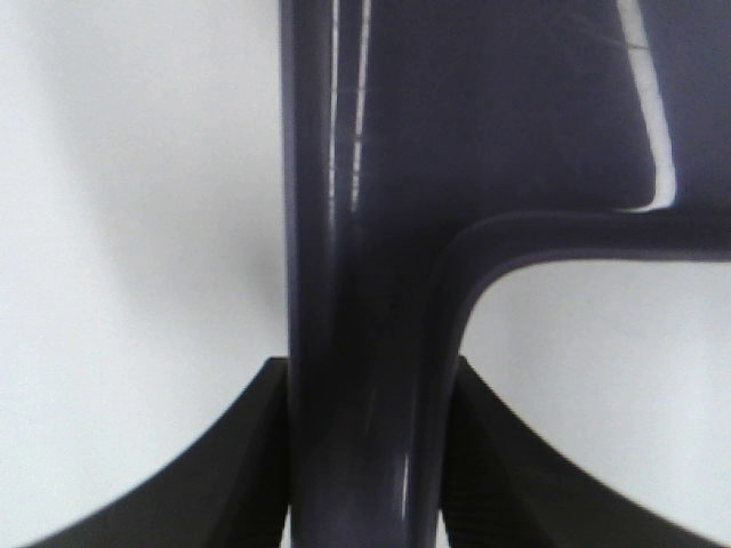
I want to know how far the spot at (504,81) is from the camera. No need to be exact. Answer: 5 in
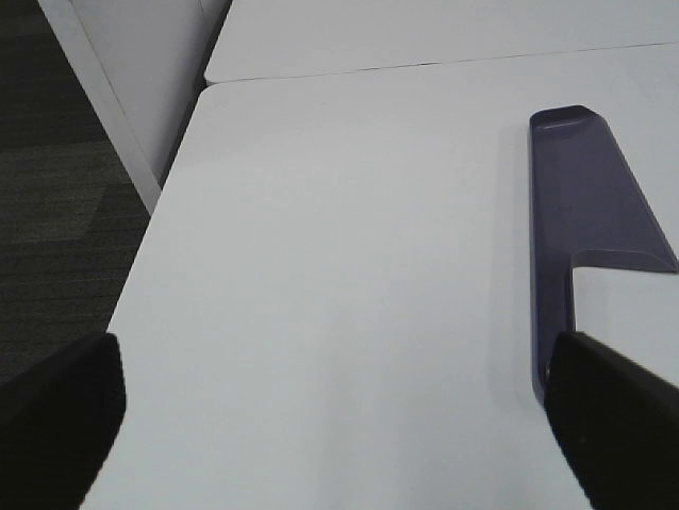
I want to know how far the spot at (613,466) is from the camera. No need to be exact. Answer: 4 in
